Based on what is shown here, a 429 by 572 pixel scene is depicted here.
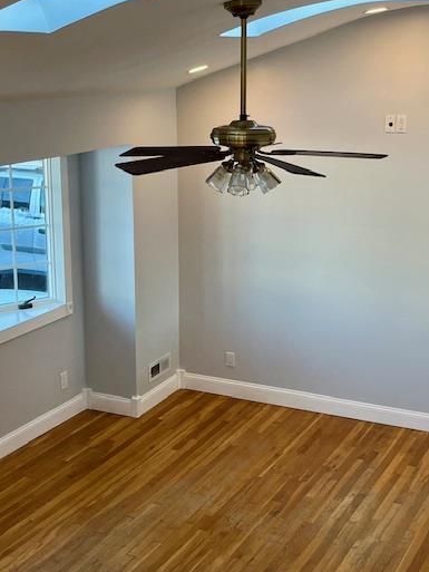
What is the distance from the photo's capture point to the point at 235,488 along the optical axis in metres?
5.00

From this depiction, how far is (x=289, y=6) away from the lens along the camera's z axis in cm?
371

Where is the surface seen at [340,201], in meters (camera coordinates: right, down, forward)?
(0.84, -0.56, 5.58)

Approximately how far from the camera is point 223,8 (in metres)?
3.45

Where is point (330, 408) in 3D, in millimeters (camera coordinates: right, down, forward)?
(820, 867, 5991)

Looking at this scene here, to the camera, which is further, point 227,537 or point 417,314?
point 417,314

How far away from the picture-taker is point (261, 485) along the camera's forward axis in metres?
5.03

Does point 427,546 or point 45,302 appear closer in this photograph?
point 427,546

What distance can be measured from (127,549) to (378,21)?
3443 mm

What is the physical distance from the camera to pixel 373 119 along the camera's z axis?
5387 millimetres

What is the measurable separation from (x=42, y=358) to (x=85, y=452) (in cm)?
68

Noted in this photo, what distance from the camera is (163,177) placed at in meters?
5.94

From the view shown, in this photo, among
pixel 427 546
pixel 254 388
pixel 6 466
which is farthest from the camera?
pixel 254 388

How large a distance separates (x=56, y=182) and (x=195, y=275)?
1.26 meters

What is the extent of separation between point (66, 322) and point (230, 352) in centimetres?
123

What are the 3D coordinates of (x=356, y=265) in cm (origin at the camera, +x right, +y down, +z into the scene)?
(95, -13, 564)

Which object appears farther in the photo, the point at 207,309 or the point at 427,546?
the point at 207,309

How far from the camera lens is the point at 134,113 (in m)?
5.56

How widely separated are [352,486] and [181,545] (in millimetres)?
1166

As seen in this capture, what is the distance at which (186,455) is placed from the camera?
5.44 m

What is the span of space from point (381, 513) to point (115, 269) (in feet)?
7.79

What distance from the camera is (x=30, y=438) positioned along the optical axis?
561 cm

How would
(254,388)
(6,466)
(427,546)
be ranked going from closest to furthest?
1. (427,546)
2. (6,466)
3. (254,388)
